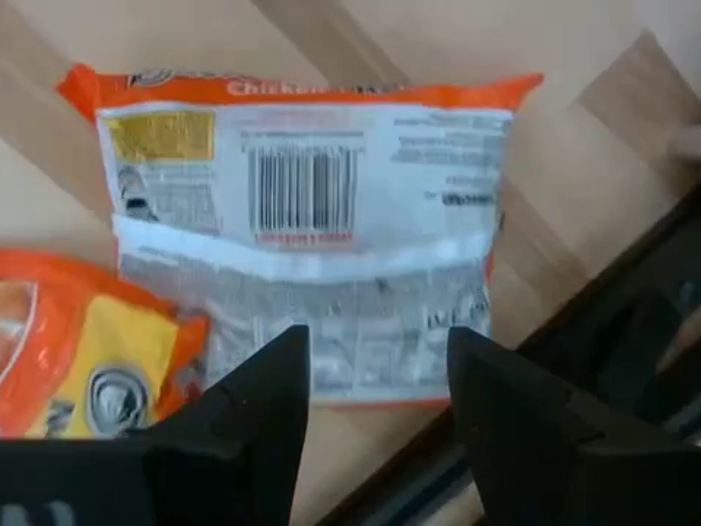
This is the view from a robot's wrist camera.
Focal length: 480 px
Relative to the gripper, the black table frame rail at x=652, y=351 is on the right.
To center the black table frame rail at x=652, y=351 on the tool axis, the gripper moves 0.103 metres to the right and 0.032 metres down.
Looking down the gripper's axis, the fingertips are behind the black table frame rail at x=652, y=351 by 0.052 metres.
